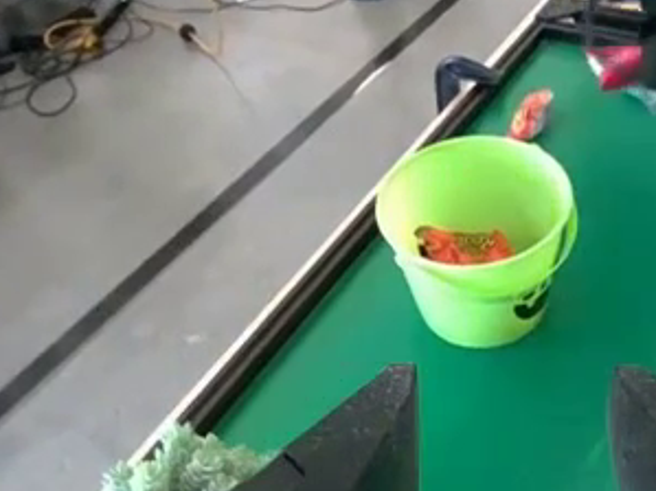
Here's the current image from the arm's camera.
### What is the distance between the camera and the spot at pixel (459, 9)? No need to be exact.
About 2.7 meters.

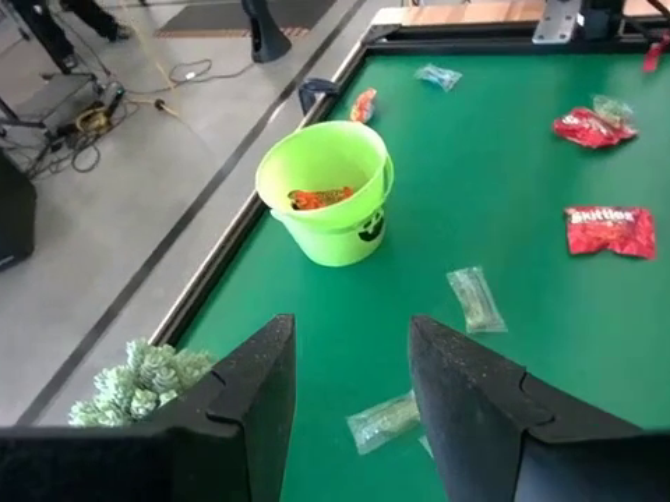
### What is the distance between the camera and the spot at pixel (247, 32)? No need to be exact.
About 3.1 meters.

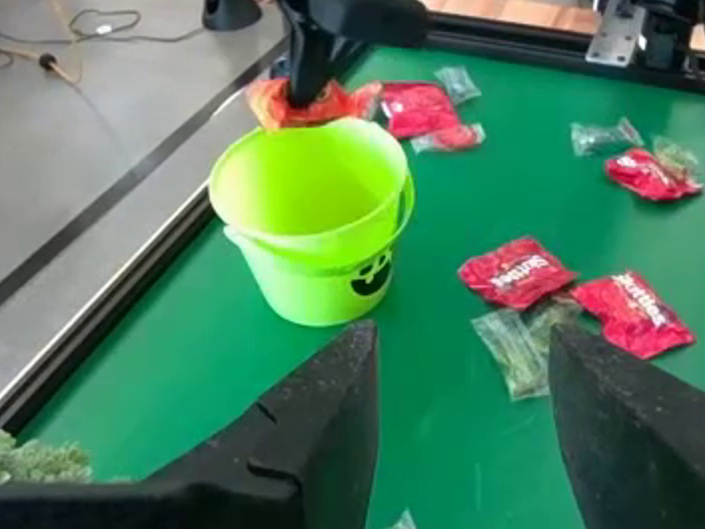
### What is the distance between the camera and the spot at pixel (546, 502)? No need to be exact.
About 0.4 meters.

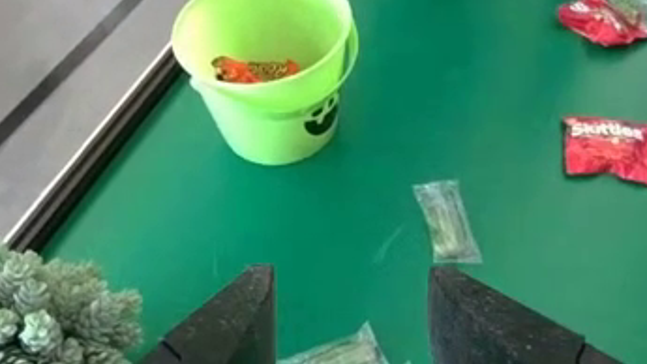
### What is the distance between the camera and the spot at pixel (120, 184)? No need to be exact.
About 0.5 meters.

